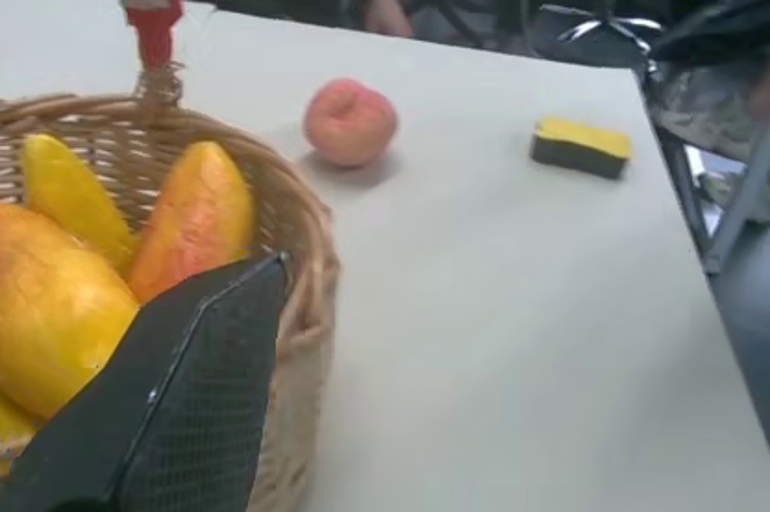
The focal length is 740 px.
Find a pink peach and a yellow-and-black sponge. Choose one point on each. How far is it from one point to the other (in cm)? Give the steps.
Pink peach: at (348, 117), depth ≈ 48.6 cm
Yellow-and-black sponge: at (567, 145), depth ≈ 53.0 cm
Difference across the image ≈ 15.2 cm
Depth difference = 53.0 − 48.6 = 4.4 cm
Distance = √(difference across the image² + depth difference²) = √(15.2² + 4.4²) = 15.8 cm
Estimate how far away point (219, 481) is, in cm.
7.4
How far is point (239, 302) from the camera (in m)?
0.083
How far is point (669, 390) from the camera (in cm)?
37.9
